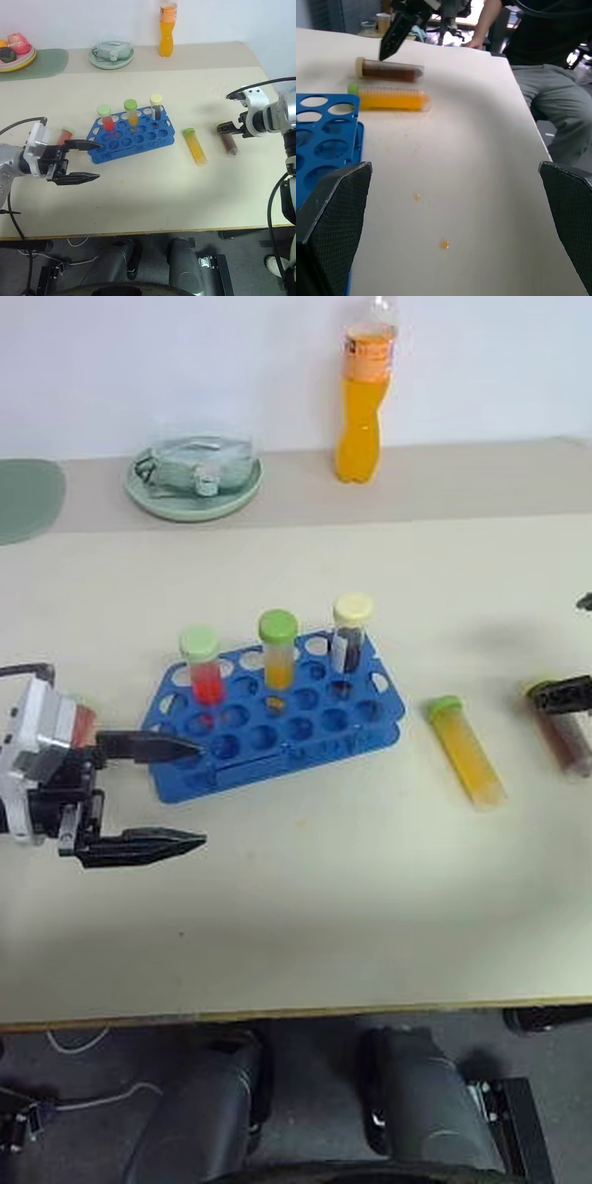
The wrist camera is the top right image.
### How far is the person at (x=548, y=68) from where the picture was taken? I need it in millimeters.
About 1101 mm

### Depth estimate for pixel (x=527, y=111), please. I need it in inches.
About 15.5 in

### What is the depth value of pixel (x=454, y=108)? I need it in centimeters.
About 37.0 cm

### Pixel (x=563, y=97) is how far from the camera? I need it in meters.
About 1.055 m

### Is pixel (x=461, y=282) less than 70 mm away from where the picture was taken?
No

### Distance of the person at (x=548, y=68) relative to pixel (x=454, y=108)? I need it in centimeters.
About 91.1 cm

